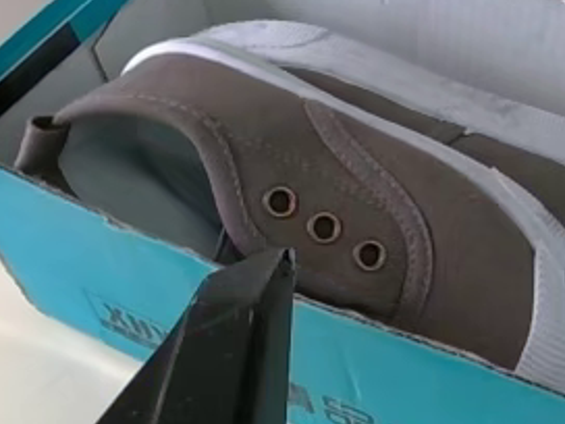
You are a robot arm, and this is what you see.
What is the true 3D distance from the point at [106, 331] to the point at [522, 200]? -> about 13.4 cm
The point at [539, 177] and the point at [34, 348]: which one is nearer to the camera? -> the point at [539, 177]
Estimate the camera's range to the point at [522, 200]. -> about 19.5 cm
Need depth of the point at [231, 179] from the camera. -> about 20.5 cm
